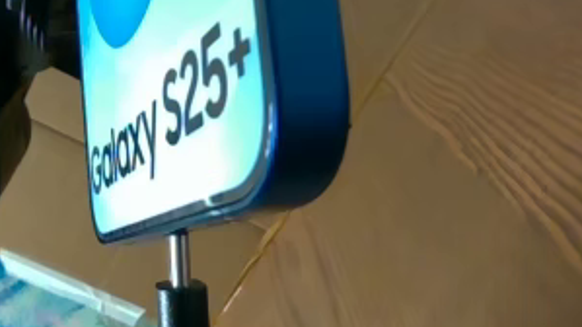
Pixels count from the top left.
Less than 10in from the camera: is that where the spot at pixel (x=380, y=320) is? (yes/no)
no
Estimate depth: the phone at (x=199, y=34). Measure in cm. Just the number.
6.6
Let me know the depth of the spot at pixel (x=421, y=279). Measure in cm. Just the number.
55.5
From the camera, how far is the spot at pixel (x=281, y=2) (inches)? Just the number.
2.2
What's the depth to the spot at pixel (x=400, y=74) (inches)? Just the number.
30.9
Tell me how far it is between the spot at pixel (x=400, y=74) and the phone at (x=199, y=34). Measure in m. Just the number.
0.737
